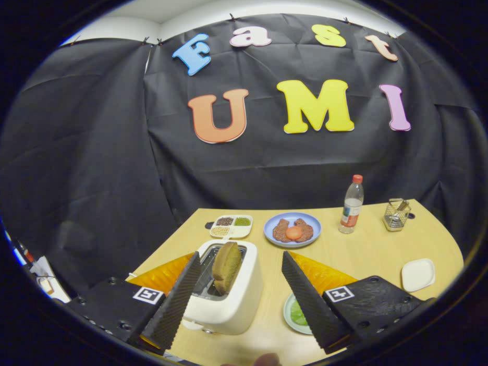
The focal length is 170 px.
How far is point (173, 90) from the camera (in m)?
0.775
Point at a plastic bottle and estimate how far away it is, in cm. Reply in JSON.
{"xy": [351, 204], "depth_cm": 45.9}
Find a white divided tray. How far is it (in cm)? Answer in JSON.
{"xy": [231, 227], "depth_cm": 64.6}
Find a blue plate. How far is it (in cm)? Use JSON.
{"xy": [292, 229], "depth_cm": 55.8}
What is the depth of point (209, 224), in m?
0.703
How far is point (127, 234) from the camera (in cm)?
68.2
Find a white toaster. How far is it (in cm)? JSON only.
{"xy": [230, 303], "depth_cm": 17.6}
